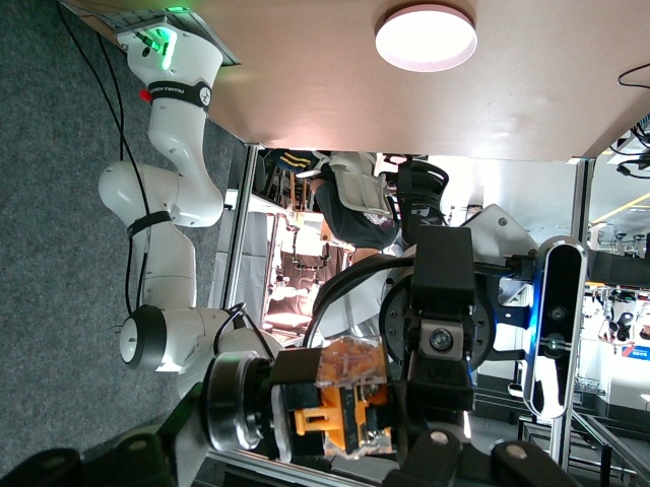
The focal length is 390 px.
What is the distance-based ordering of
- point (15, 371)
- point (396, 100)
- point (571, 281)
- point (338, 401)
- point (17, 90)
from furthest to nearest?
point (396, 100) > point (15, 371) > point (17, 90) > point (571, 281) > point (338, 401)

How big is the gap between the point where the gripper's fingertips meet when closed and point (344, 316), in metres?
0.150

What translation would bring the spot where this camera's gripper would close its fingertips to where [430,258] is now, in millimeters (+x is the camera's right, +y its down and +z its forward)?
(81, -55, 109)

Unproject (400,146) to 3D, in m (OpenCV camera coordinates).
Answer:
(0.250, -0.350, 1.362)

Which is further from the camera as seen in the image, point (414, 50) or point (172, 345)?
point (414, 50)

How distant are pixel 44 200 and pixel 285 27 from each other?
0.611 metres

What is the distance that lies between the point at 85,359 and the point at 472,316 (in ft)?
3.274

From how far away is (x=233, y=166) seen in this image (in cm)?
158.8

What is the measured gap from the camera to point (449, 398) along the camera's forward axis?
23.8 centimetres

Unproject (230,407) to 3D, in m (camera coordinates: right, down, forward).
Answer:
(-0.034, 0.056, 0.136)

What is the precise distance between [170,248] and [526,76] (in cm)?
80.4

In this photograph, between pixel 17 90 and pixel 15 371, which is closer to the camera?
pixel 17 90

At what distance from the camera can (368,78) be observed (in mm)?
928

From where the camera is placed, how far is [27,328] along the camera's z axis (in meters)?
0.813

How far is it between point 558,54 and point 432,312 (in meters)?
0.716

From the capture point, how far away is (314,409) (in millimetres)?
136

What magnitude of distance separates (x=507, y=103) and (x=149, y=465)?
3.521ft

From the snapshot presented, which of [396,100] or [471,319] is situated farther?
[396,100]

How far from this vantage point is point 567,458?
1.132 m

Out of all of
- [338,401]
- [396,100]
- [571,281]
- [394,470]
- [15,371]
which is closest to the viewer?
[394,470]

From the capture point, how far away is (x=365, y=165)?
2294mm

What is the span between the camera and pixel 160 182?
74.8 centimetres

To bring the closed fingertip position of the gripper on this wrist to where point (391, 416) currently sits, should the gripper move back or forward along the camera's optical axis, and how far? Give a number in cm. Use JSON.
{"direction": "back", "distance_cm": 2.4}

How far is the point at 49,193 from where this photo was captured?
0.824m

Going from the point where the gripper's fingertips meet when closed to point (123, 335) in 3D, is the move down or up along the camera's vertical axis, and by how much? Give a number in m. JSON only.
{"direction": "down", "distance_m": 0.072}

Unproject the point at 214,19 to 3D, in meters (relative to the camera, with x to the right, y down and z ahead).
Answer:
(-0.224, -0.449, 0.768)

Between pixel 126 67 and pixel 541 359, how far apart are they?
3.575 feet
